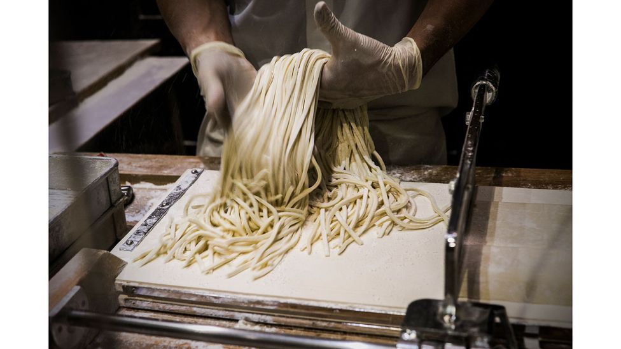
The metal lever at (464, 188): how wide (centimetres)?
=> 3.4
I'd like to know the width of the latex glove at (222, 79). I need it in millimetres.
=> 86
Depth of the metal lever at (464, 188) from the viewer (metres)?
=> 1.191
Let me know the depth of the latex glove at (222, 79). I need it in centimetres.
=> 129.5
